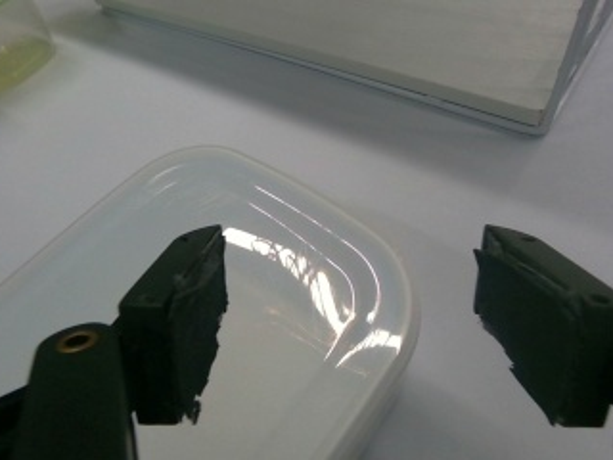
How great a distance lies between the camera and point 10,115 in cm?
31.6

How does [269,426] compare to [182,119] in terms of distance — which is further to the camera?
[182,119]

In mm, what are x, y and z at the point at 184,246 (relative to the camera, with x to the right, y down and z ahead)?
(-26, 3, 90)

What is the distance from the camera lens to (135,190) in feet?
0.808

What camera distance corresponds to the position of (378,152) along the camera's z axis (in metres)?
0.226

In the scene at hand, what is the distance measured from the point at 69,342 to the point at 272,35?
0.856 feet

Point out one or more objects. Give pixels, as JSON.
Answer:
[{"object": "clear rounded container", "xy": [274, 240]}]

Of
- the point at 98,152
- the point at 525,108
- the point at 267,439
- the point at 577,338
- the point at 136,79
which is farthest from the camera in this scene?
the point at 136,79

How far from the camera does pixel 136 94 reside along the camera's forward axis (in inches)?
11.85

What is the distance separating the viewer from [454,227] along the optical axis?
19.2 centimetres

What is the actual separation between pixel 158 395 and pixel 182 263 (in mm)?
24

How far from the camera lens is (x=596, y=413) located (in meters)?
0.071

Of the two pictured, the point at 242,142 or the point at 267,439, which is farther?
the point at 242,142

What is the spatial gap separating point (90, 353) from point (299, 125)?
205 mm

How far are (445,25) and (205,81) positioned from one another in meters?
0.163

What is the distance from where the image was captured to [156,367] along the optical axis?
70 millimetres

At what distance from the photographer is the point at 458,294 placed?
0.570 ft

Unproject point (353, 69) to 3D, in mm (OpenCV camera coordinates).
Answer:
(29, -98, 253)
